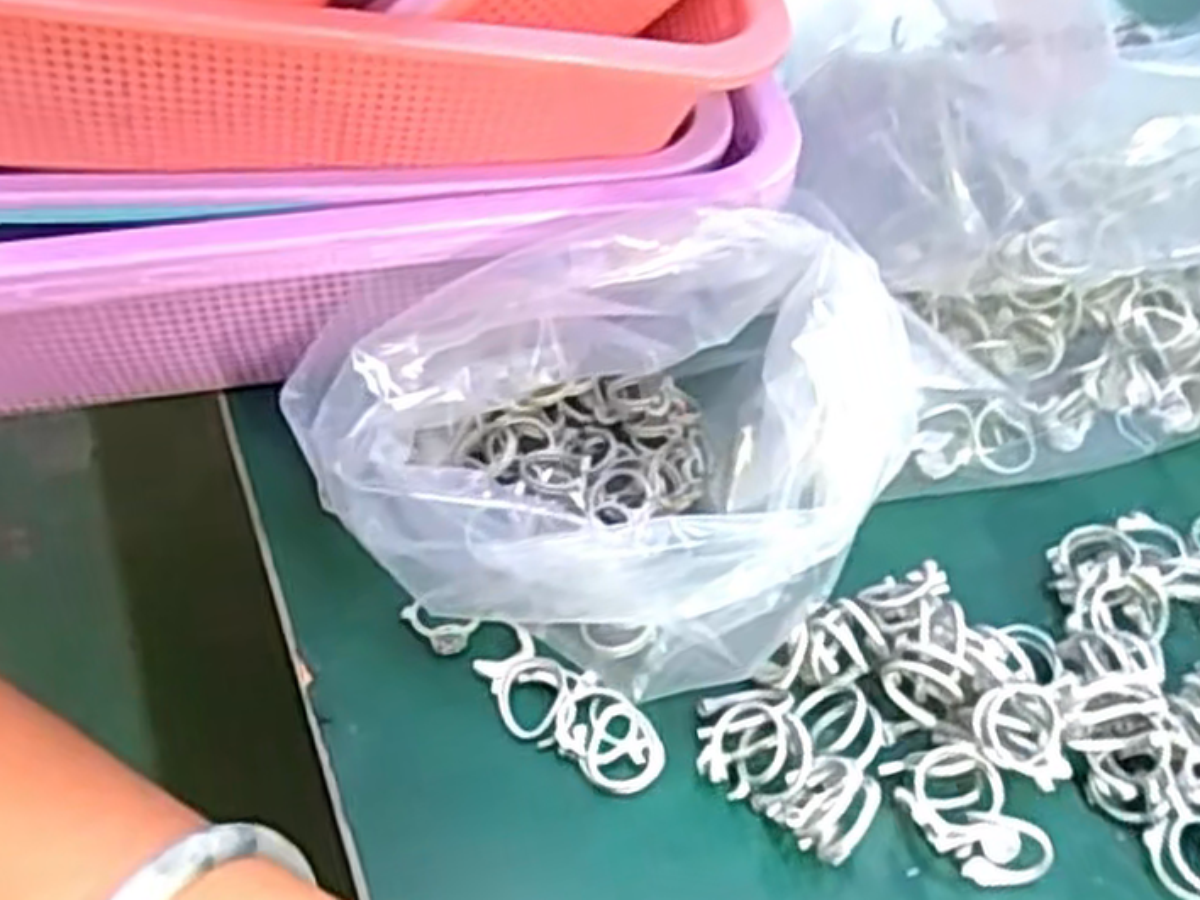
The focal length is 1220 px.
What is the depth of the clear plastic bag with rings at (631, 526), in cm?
34.2
